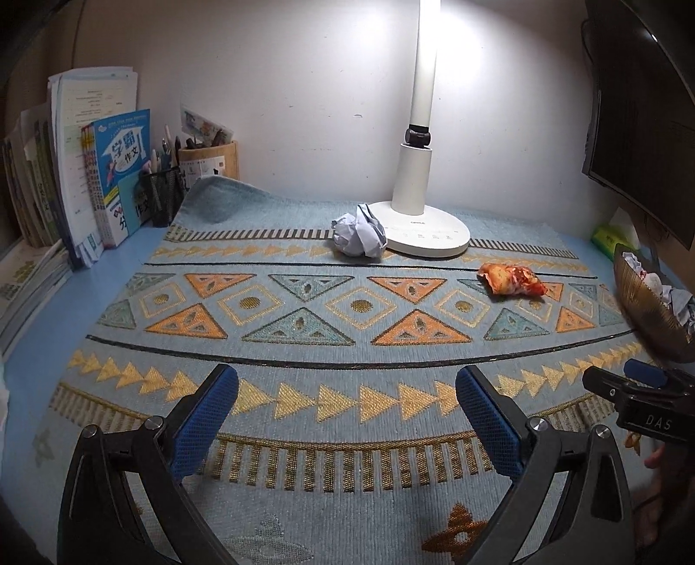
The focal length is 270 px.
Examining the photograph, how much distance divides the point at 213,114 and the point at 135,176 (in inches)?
6.67

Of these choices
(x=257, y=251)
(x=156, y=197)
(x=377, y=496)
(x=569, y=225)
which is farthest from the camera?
(x=569, y=225)

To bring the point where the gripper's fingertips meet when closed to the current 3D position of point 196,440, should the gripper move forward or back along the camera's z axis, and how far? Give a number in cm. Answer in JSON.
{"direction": "back", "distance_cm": 6.4}

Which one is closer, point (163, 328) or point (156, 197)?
point (163, 328)

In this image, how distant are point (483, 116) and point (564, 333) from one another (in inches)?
13.97

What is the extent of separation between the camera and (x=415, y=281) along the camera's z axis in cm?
26.4

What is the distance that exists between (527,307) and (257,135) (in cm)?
43.9

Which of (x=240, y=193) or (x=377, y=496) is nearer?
(x=377, y=496)

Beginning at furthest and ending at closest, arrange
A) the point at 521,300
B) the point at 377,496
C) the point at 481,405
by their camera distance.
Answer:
1. the point at 521,300
2. the point at 377,496
3. the point at 481,405

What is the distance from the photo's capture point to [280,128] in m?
0.35

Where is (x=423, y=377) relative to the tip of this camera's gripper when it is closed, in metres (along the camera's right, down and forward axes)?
(0.055, 0.026, 0.044)

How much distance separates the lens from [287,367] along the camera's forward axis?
176 mm

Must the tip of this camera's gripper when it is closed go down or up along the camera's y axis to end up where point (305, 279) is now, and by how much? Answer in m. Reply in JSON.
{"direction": "up", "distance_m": 0.045}

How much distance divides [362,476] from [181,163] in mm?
417

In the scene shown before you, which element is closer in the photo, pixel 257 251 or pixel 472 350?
pixel 472 350

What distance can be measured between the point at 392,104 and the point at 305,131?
0.461 ft

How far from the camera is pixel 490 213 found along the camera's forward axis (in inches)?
16.98

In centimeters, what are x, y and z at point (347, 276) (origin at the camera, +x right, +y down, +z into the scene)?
(0.3, -1.4, 26.6)

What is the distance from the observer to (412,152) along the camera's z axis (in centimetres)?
31.2

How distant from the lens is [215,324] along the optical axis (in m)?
0.20

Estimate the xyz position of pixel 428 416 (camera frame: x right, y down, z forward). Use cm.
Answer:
(5.3, 7.9, 14.9)

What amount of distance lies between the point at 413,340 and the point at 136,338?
23.6 cm

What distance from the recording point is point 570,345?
0.19 meters

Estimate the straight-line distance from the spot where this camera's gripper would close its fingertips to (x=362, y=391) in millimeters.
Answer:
47

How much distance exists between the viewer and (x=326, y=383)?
168mm

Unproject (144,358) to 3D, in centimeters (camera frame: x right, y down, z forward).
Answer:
(-15.9, 5.5, 16.5)

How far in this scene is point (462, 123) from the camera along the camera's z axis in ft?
1.12
